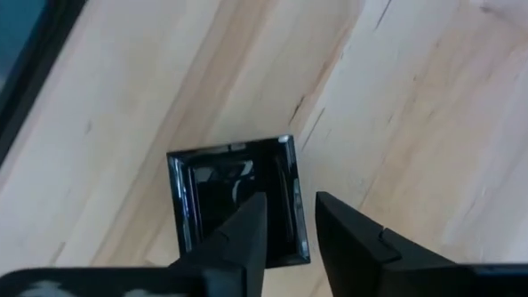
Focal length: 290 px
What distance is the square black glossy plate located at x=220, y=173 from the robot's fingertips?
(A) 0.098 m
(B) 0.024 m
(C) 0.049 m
(C)
